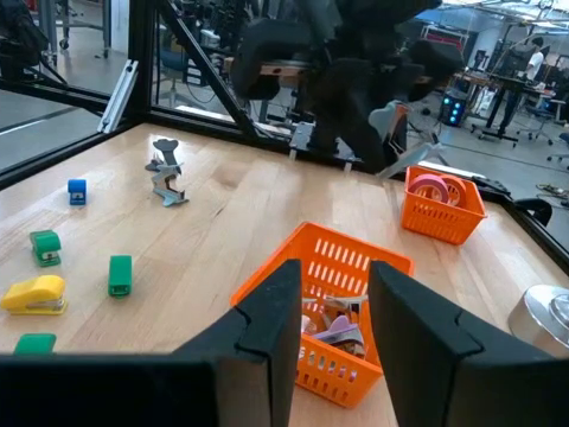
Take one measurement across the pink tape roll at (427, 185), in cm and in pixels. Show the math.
Physical size ≈ 5.8 cm
Edges: (411, 180), (448, 191)
Size in pixels = √((448 − 411)² + (191 − 180)²) = 39 px
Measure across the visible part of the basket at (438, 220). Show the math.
Physical size ≈ 10.1 cm
Edges: (406, 196), (481, 218)
Size in pixels = √((481 − 406)² + (218 − 196)²) = 78 px
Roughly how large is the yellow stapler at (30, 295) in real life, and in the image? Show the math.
Physical size ≈ 3.8 cm
Edges: (5, 295), (62, 295)
Size in pixels = 62 − 5 = 57 px
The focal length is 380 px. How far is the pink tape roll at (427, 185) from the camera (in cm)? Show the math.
Distance = focal length × physical size ÷ size in pixels = 380 × 5.8 ÷ 39 = 56.5 cm
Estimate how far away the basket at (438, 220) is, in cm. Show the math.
Distance = focal length × physical size ÷ size in pixels = 380 × 10.1 ÷ 78 = 49.2 cm
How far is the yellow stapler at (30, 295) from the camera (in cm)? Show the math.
Distance = focal length × physical size ÷ size in pixels = 380 × 3.8 ÷ 57 = 25.3 cm
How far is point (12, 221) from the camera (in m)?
0.372
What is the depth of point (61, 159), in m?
0.515
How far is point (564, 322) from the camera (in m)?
0.354
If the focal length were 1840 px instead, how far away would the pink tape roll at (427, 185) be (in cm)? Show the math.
Distance = focal length × physical size ÷ size in pixels = 1840 × 5.8 ÷ 39 = 273.6 cm
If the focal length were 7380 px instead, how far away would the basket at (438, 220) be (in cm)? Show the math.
Distance = focal length × physical size ÷ size in pixels = 7380 × 10.1 ÷ 78 = 955.6 cm
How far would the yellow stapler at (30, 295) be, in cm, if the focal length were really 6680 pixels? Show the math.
Distance = focal length × physical size ÷ size in pixels = 6680 × 3.8 ÷ 57 = 445.3 cm
